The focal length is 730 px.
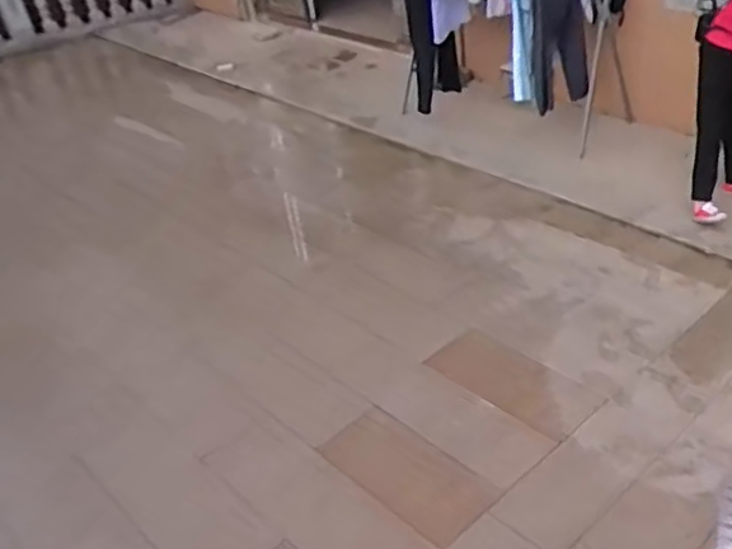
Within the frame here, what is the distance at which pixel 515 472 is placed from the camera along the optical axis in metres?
2.441

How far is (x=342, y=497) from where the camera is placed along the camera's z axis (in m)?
2.590

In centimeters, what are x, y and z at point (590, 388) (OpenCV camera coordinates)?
(87.4, 43.9, 270.6)

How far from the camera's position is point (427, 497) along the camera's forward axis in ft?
8.049

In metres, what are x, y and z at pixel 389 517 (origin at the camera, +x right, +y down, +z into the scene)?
(0.089, 0.827, 2.453)

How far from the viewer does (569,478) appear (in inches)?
93.66

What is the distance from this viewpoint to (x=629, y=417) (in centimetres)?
252.4

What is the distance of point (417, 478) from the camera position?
254.2 cm

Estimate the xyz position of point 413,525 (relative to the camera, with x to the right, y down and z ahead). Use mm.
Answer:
(166, 833, 2383)

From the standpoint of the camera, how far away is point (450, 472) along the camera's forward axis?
2.515 m

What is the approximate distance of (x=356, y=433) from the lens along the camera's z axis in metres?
2.802

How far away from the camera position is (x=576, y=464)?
2.415 m
